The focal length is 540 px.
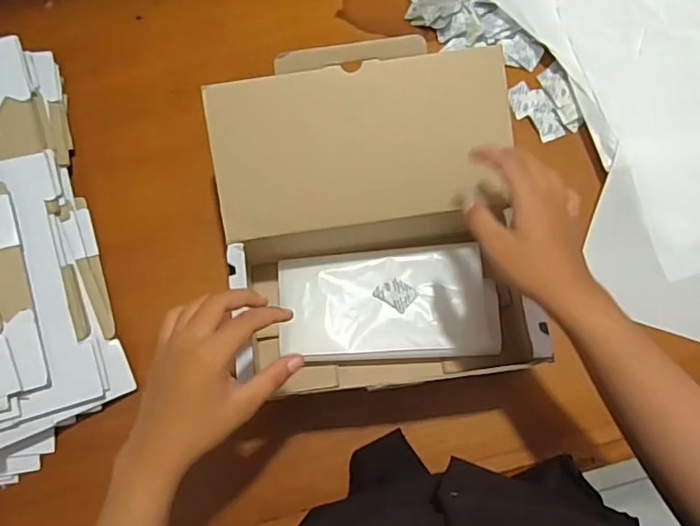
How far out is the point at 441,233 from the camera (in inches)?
20.65

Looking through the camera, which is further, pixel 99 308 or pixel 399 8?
pixel 399 8

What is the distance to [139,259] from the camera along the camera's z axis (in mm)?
609

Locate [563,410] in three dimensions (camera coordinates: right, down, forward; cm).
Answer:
(21.8, 15.0, 55.2)

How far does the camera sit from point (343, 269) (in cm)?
57.1

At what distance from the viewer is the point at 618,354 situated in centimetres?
36.1

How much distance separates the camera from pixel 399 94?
19.60 inches

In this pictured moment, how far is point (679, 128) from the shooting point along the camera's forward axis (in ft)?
1.973

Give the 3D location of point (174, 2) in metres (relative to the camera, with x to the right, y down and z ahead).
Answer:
(-0.227, -0.337, 0.699)

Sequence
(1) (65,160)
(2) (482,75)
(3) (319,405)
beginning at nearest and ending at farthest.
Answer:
(2) (482,75), (3) (319,405), (1) (65,160)

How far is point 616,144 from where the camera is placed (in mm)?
584

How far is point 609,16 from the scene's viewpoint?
2.063ft

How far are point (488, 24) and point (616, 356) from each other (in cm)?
44.4

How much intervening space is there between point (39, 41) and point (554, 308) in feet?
2.210

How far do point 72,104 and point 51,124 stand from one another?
42 millimetres

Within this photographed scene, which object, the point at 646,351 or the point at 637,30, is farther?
the point at 637,30

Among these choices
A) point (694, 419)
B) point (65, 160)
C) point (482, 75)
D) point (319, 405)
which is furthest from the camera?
point (65, 160)

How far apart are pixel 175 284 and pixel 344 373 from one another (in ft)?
0.696

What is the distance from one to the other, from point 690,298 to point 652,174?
0.138m

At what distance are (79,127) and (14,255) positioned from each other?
0.182m

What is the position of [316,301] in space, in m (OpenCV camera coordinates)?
(-0.035, 0.040, 0.564)

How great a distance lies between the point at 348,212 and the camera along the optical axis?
0.520 metres

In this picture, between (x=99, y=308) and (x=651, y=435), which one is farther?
(x=99, y=308)
